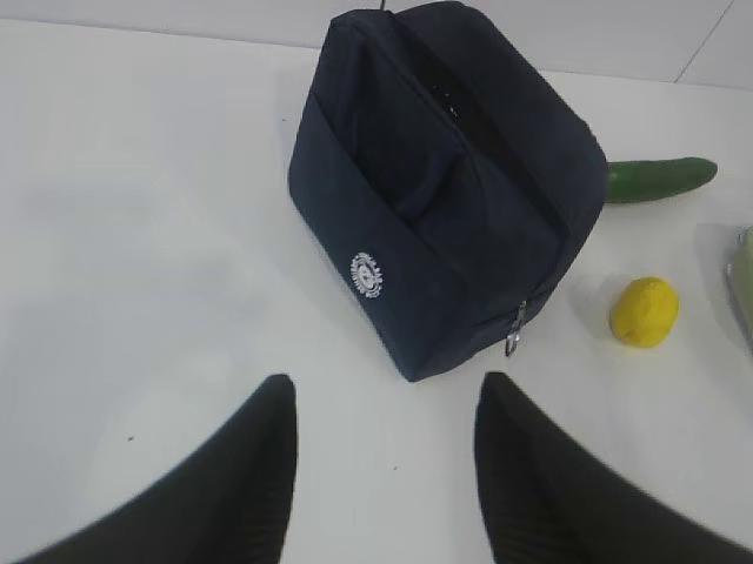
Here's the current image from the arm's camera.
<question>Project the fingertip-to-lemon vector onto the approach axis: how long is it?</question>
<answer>approx. 33.6 centimeters</answer>
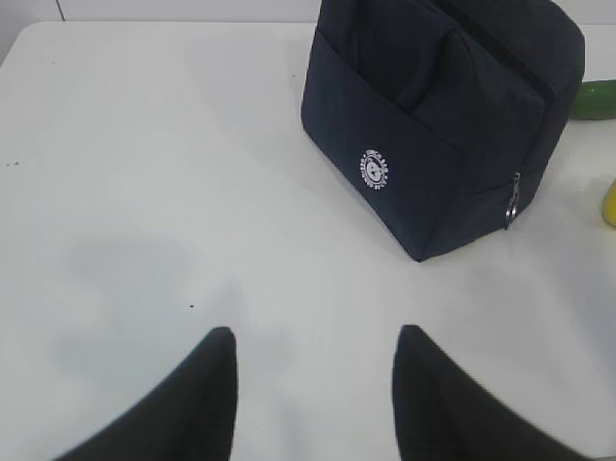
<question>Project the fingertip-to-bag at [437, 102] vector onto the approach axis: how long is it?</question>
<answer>approx. 26.9 centimeters</answer>
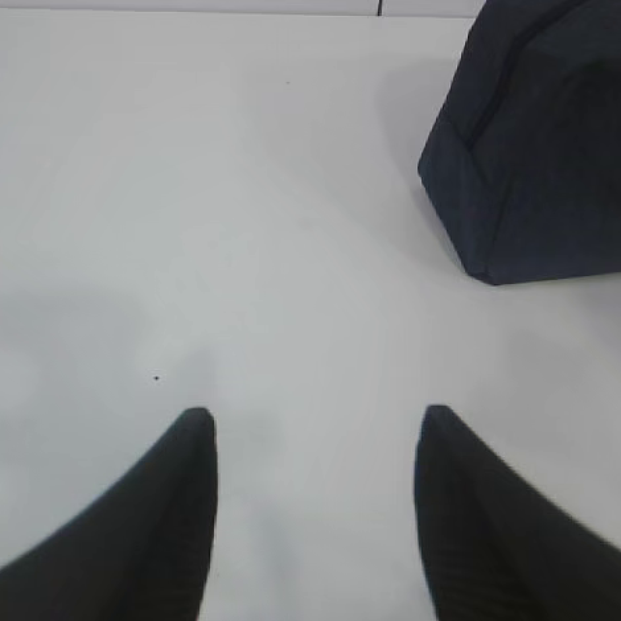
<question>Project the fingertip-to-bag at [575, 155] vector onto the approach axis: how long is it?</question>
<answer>approx. 30.9 centimeters</answer>
